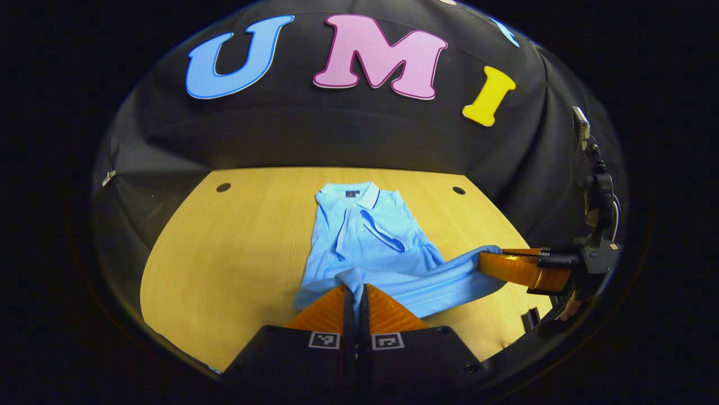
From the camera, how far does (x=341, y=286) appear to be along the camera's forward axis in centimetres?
12.7

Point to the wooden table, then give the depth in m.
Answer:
(236, 247), 0.302 m

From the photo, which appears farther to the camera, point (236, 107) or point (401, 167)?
point (401, 167)

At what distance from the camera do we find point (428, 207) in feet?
1.605

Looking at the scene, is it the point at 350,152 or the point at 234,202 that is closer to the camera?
the point at 234,202

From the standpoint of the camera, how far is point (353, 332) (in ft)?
0.228

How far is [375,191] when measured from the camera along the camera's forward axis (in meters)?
0.514

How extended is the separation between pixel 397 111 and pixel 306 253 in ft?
1.582

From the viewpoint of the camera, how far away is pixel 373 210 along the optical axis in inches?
17.58

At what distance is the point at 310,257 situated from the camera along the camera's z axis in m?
0.312

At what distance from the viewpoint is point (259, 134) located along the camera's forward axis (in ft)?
1.452

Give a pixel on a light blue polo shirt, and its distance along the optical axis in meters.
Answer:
[365, 230], 0.387 meters

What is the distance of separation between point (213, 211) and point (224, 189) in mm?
114

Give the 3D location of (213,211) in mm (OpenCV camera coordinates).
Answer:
(-405, 16, 369)

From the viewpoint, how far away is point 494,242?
39.3 cm

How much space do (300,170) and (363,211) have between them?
11.86 inches

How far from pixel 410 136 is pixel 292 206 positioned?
0.432 m

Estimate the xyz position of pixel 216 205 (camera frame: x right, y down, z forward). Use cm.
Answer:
(-41.5, -0.5, 39.0)

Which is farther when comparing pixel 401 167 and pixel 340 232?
pixel 401 167
